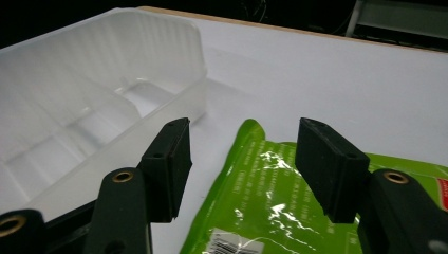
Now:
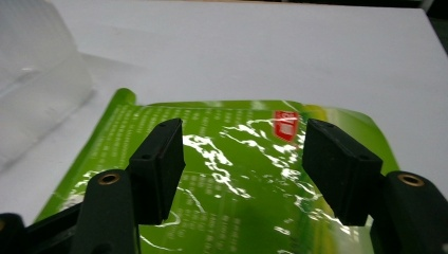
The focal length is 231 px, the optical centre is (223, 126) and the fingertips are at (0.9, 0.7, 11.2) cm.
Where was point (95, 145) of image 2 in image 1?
[235, 179]
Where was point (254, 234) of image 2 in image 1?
out of view
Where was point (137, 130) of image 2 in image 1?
[285, 172]
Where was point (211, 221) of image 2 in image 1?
out of view
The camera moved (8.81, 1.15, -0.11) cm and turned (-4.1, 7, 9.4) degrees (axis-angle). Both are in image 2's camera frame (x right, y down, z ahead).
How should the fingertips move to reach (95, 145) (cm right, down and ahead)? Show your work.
In image 1: (235, 179)
Lens distortion: small
Without the rotation = (235, 179) rotated by (4.1, -7, -9.4) degrees = (214, 162)
Shift in x = 214 − 95 = 119 px
Pixels from centre = 214 − 223 = -9 px
Depth = (focal length × move right − pixels from centre × move ahead) ÷ shift = (231 × 8.81 − (-9) × (-0.11)) ÷ 119 = (2035.11 − 0.99) ÷ 119 = 2034.12 ÷ 119 = 17.1 cm
Right of the camera = (x − centre x) × depth ÷ focal length = (95 − 223) × 17.1 ÷ 231 = -9.5 cm
Down from the camera = (y − centre y) × depth ÷ focal length = (145 − 126) × 17.1 ÷ 231 = 1.4 cm
Offset = (right, down, depth) − fingertips = (-9.5, 1.4, 17.1) − (0.9, 0.7, 11.2) = (-10.4, 0.7, 5.9) cm
Between the fingers? no
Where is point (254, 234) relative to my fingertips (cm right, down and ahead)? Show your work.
In image 1: out of view, so can't triangulate
Estimated depth ≈ 12.5 cm
Right of the camera = (x − centre x) × depth ÷ focal length = (254 − 223) × 12.5 ÷ 231 = 1.7 cm
Down from the camera = (y − centre y) × depth ÷ focal length = (234 − 126) × 12.5 ÷ 231 = 5.8 cm
Offset = (right, down, depth) − fingertips = (1.7, 5.8, 12.5) − (0.9, 0.7, 11.2) = (0.8, 5.1, 1.3) cm
Between the fingers? no
